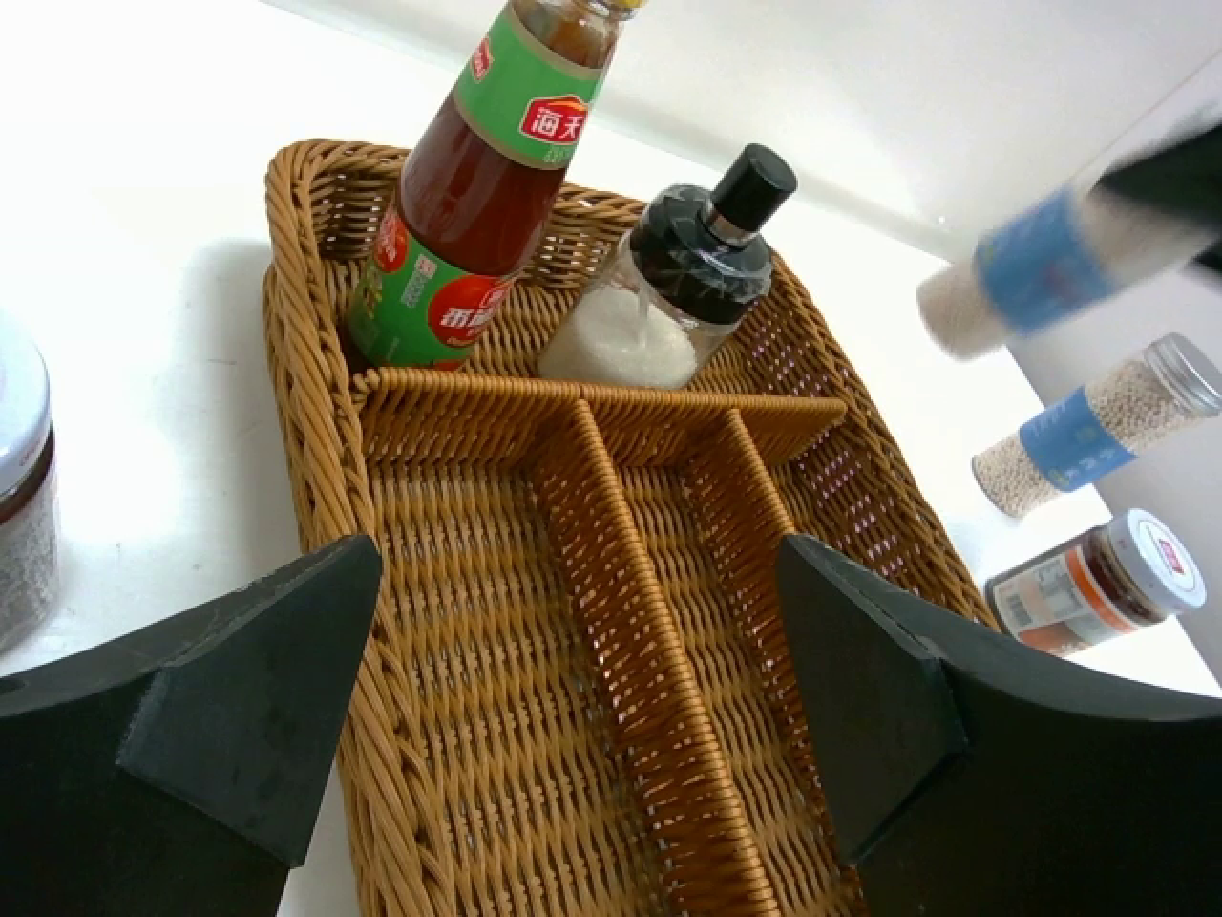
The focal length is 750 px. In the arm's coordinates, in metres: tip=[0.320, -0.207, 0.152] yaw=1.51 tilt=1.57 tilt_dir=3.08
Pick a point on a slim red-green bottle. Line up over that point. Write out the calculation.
Slim red-green bottle: pixel (461, 230)
Spot straight below the gripper: (377, 750)
Gap right in the image ≈ -0.028 m, after correcting for the viewing angle (in raw pixels, the point is right of the landing spot)
Gap up in the image ≈ 0.133 m
Image right, in the arm's axes = (cos(yaw), sin(yaw)) = (cos(1.51), sin(1.51)) = (0.061, 0.998)
Image up, in the arm's axes = (-sin(yaw), cos(yaw)) = (-0.998, 0.061)
Move = gap right * image right + gap up * image up = -0.028 * (0.061, 0.998) + 0.133 * (-0.998, 0.061) = (-0.134, -0.020) m
New position = tip + move = (0.320, -0.207) + (-0.134, -0.020) = (0.186, -0.227) m
Length of the move = sqrt((-0.134)^2 + (-0.020)^2) = 0.135 m
Lined up before the move (within 0.02 m)? 0.135 >= 0.02, so no
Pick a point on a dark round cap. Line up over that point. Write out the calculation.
Dark round cap: pixel (760, 180)
Spot straight below the gripper: (377, 750)
Gap right in the image ≈ 0.065 m
Gap up in the image ≈ 0.173 m
Image right, in the arm's axes = (cos(yaw), sin(yaw)) = (cos(1.51), sin(1.51)) = (0.061, 0.998)
Image up, in the arm's axes = (-sin(yaw), cos(yaw)) = (-0.998, 0.061)
Move = gap right * image right + gap up * image up = 0.065 * (0.061, 0.998) + 0.173 * (-0.998, 0.061) = (-0.169, 0.075) m
New position = tip + move = (0.320, -0.207) + (-0.169, 0.075) = (0.151, -0.132) m
Length of the move = sqrt((-0.169)^2 + 0.075^2) = 0.185 m
Lined up before the move (within 0.02 m)? 0.185 >= 0.02, so no
